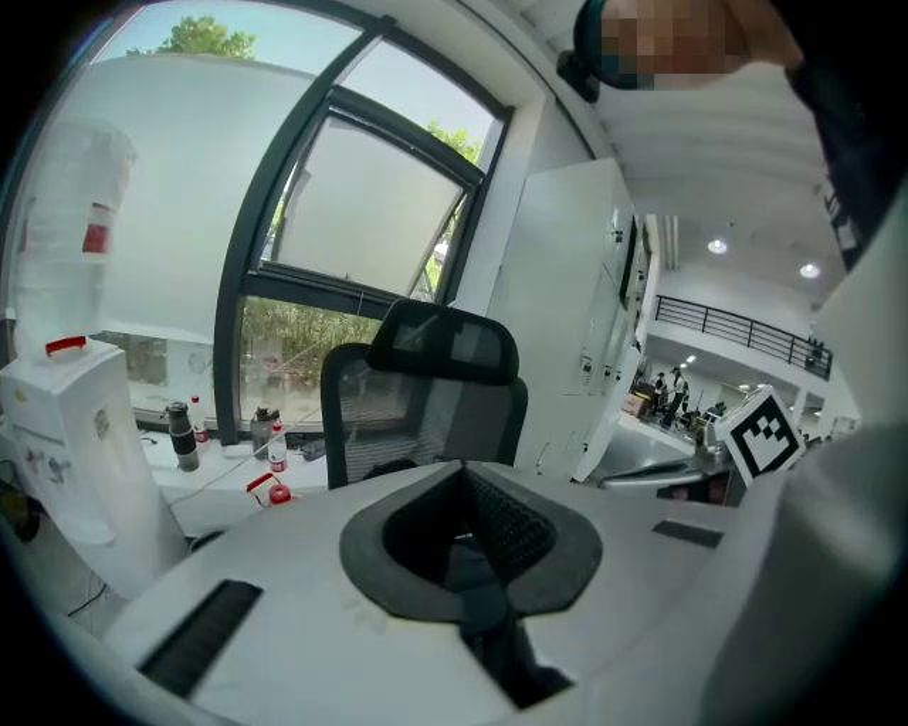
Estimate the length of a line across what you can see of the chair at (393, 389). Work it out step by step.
Real span: about 45.8 cm
Opposite edges: (321, 400), (517, 372)
Apparent span = sqrt((517 - 321)^2 + (400 - 372)^2) = 198 px
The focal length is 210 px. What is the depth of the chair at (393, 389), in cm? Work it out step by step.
Distance from the camera = focal length * real span / apparent span = 210 * 45.8 / 198 = 48.6 cm
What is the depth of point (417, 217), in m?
1.033
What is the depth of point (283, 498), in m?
0.438
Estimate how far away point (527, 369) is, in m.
0.728
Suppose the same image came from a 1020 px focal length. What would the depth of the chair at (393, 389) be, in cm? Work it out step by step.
Distance from the camera = focal length * real span / apparent span = 1020 * 45.8 / 198 = 235.9 cm
